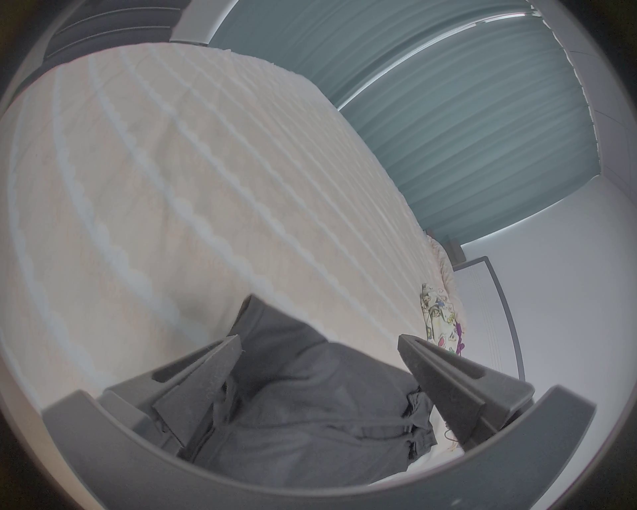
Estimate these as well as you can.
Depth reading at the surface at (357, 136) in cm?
The distance between the lens and the surface at (357, 136) is 90.9 cm.

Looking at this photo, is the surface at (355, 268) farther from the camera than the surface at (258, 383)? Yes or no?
Yes.

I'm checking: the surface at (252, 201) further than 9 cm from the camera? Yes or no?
Yes.

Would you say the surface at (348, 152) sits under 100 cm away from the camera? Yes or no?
Yes.

